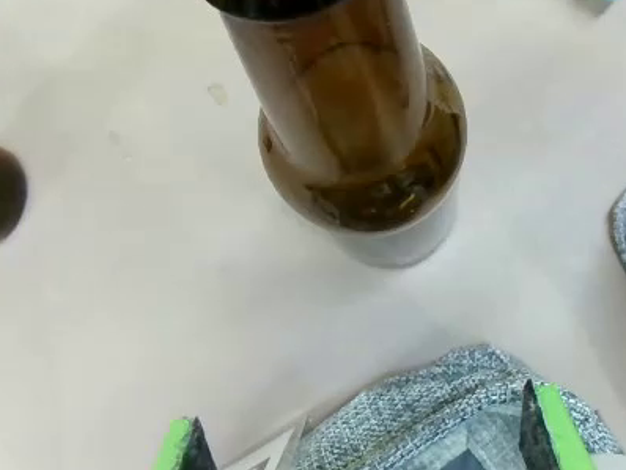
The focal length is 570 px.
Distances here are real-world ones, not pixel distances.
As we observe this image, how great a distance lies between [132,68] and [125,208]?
7.6cm

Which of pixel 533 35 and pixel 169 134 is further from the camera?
pixel 169 134

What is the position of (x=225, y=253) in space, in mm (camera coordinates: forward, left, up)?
(260, 40, -8)

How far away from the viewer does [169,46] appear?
0.927 ft

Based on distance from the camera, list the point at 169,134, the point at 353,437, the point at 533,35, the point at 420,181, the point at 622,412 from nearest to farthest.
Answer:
the point at 420,181, the point at 353,437, the point at 622,412, the point at 533,35, the point at 169,134

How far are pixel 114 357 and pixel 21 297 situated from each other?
6.8cm

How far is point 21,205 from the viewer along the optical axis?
28.5 cm

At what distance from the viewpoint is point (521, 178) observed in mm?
238

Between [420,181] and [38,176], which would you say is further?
[38,176]

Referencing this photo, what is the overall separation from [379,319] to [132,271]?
0.121 metres

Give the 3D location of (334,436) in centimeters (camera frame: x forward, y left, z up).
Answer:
(18.6, -0.7, -6.9)

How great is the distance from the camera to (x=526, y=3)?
0.815 ft

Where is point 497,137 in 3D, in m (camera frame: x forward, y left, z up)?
(0.242, -0.082, 0.044)

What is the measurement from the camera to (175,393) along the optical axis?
25.5cm

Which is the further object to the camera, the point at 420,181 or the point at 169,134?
the point at 169,134

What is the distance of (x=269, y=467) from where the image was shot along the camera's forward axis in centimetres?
19.2

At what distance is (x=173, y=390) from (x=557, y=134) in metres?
0.212

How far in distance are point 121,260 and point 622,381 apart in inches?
9.44

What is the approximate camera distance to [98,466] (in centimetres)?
25.8

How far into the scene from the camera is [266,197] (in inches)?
10.22

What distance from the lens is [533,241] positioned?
23.3cm

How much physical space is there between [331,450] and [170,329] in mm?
112

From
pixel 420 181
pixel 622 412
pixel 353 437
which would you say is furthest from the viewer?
pixel 622 412
